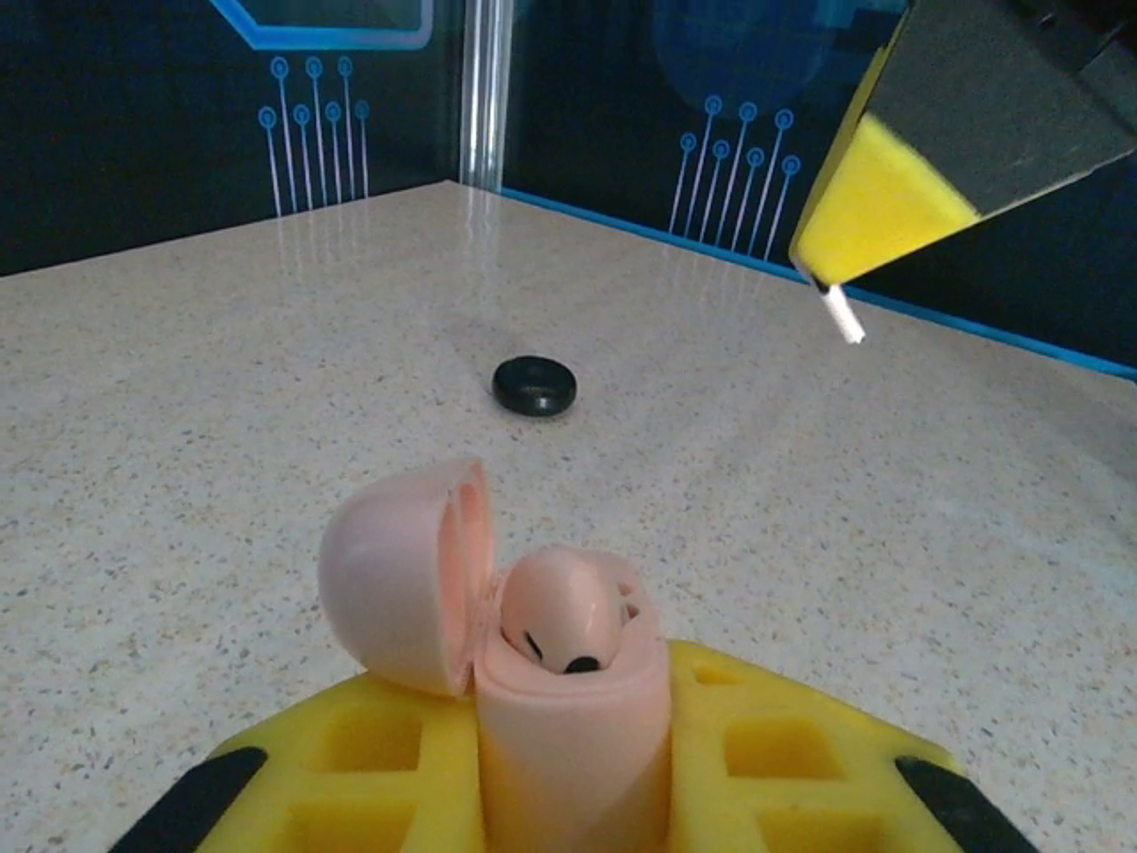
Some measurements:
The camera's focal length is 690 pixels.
With respect to the black disc, where is the seated earbud in depth from the camera: closer or farther?
=> Closer
versus the black disc, is the charging case at pixel column 569, row 711 farther or closer in camera depth?
=> Closer
Is the width of the black disc under 0.03 meters? True or false?
=> False
Compared to the black disc, is the charging case at pixel column 569, row 711 down or up on screen?
=> Down
